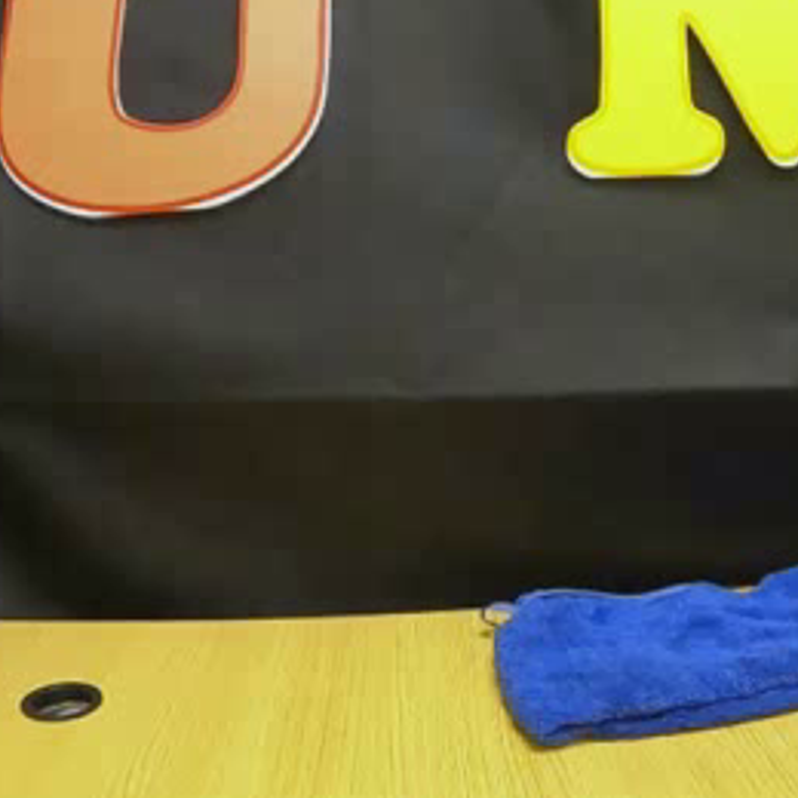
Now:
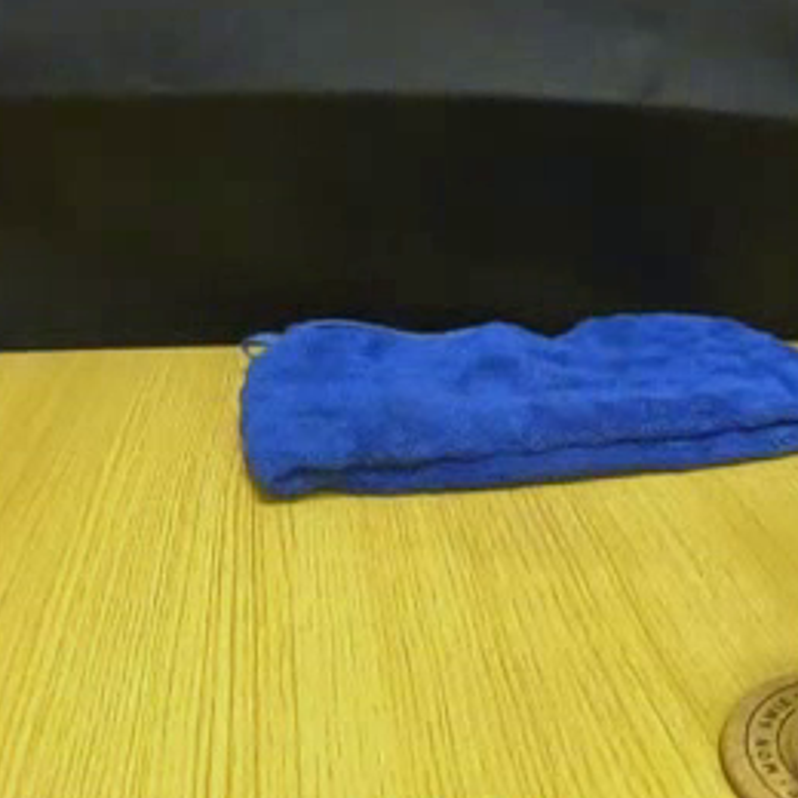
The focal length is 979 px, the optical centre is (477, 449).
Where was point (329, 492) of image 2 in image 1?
[589, 740]
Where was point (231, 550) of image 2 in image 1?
[520, 791]
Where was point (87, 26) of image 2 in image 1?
[324, 330]
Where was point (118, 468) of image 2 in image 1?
[404, 724]
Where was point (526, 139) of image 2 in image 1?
[710, 419]
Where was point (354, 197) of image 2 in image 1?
[569, 477]
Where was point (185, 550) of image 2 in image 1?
[482, 793]
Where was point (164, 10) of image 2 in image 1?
[392, 317]
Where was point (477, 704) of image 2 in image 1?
out of view
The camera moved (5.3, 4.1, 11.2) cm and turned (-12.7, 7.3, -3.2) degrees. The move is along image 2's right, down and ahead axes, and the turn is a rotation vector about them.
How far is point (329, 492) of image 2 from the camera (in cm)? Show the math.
Same point in image 1: (589, 740)
Lens distortion: too large to triangulate
Estimated depth ≈ 44.5 cm
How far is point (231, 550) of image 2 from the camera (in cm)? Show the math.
Same point in image 1: (520, 791)
Lens distortion: too large to triangulate
Estimated depth ≈ 38.5 cm
